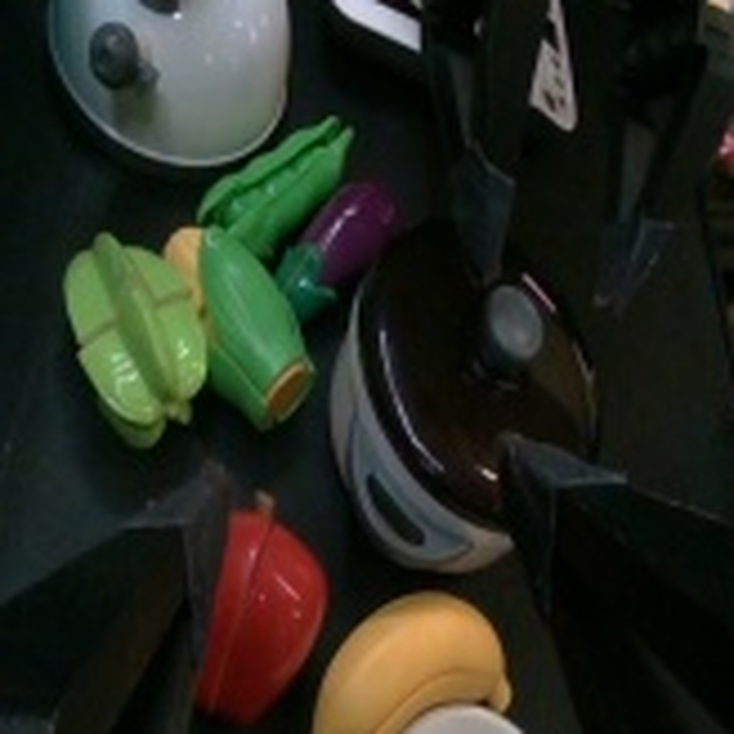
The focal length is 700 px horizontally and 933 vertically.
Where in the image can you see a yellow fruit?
[400, 678]

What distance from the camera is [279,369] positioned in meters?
0.292

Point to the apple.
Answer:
(270, 606)

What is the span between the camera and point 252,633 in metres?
0.235

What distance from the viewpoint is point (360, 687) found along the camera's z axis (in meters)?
0.254

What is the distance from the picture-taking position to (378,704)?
9.99 inches
